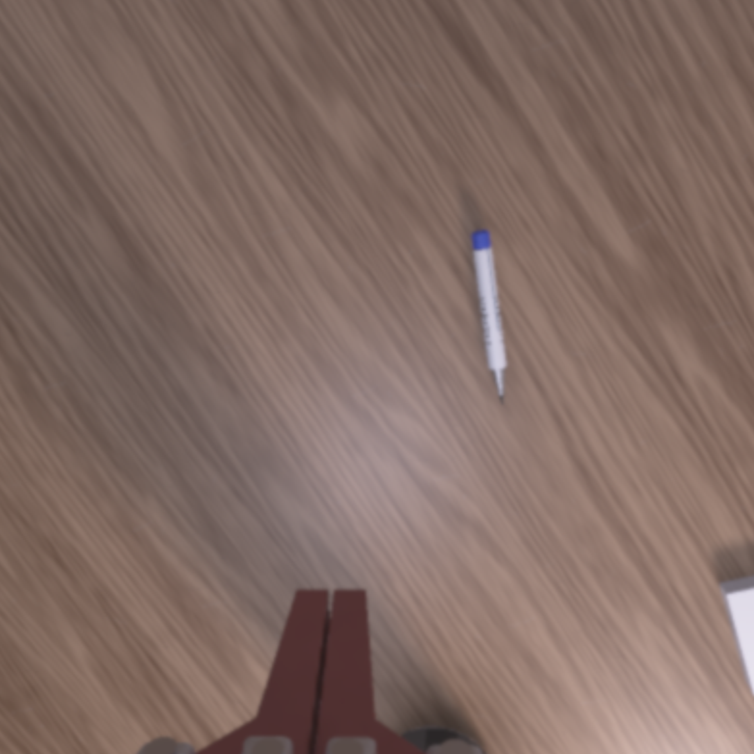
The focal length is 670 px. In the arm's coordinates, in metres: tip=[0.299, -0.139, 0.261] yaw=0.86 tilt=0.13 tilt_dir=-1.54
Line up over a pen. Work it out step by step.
Pen: pixel (490, 307)
Spot straight below the gripper: (395, 366)
Error right in the picture ≈ 0.046 m
Error up in the picture ≈ 0.033 m
Picture right, in the arm's axes = (cos(yaw), sin(yaw)) = (cos(0.86), sin(0.86)) = (0.652, 0.758)
Picture up, in the arm's axes = (-sin(yaw), cos(yaw)) = (-0.758, 0.652)
Move = error right * picture right + error up * picture up = 0.046 * (0.652, 0.758) + 0.033 * (-0.758, 0.652) = (0.005, 0.056) m
New position = tip + move = (0.299, -0.139) + (0.005, 0.056) = (0.304, -0.083) m
Distance to move = sqrt(0.005^2 + 0.056^2) = 0.056 m
Lined up before moving (within 0.02 m)? 0.056 >= 0.02, so no
